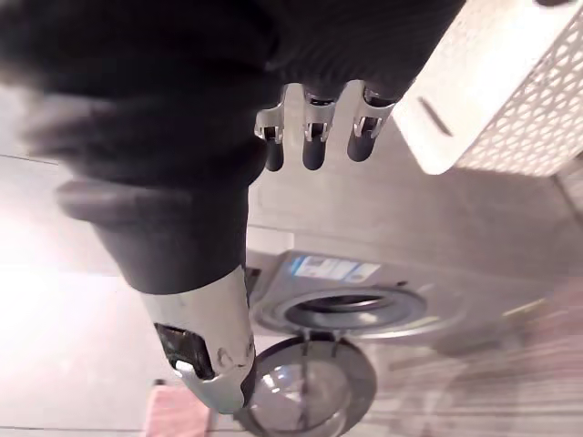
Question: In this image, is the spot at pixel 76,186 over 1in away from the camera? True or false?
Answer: true

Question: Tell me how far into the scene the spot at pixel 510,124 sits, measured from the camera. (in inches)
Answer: 11.3in

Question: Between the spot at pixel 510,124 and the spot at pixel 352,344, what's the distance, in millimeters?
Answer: 654mm

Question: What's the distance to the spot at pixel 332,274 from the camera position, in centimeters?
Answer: 41.9cm

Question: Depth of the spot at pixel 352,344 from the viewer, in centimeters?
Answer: 77.3cm

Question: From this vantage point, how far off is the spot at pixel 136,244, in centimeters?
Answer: 6.2cm

